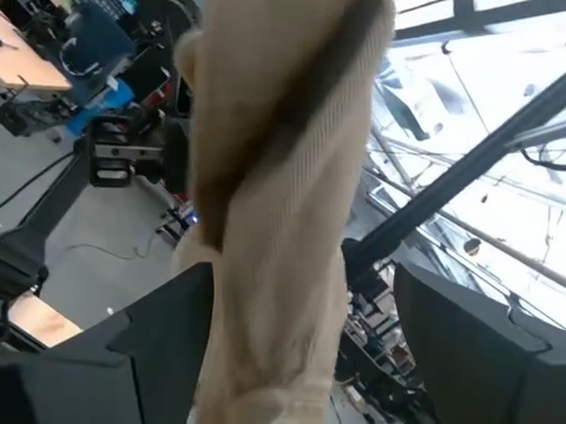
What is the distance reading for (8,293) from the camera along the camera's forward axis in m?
0.507

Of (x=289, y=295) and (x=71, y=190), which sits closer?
(x=289, y=295)

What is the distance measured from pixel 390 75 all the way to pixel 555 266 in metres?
2.395

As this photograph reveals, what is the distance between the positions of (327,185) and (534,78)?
341.7 cm

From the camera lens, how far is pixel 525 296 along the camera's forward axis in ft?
12.676

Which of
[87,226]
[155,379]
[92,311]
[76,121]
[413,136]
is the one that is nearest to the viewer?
[155,379]

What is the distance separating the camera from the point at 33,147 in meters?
2.991

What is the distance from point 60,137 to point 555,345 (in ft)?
13.597

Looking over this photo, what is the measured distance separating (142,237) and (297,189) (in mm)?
3757

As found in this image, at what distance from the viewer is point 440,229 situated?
4.363 meters

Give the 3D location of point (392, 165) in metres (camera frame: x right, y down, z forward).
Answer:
(1.193, -0.511, 4.232)

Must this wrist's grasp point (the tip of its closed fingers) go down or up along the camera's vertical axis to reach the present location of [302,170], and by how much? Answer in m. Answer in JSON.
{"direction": "up", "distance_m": 0.030}

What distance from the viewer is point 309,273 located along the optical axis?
10.2 cm

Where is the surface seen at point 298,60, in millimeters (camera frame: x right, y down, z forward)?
(4, -36, 91)

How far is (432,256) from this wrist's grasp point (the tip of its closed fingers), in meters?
4.620

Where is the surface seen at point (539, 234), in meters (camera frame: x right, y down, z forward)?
(2.344, 0.211, 3.532)

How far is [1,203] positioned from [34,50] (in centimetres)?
92.9

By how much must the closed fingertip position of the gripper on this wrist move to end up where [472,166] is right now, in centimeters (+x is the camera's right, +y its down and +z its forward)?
(29.5, -9.3, 50.7)

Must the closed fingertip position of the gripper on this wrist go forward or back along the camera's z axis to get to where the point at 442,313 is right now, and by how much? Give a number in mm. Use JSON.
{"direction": "back", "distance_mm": 27}

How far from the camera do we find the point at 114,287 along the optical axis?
8.784 ft

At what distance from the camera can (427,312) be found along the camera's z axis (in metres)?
0.089

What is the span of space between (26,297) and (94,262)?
2.189 meters

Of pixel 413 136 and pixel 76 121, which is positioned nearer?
pixel 76 121

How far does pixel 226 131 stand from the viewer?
98 millimetres

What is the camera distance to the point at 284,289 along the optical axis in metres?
0.102

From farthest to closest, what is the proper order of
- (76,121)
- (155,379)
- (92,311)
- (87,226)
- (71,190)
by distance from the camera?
(76,121)
(87,226)
(92,311)
(71,190)
(155,379)

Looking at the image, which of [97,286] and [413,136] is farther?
[413,136]
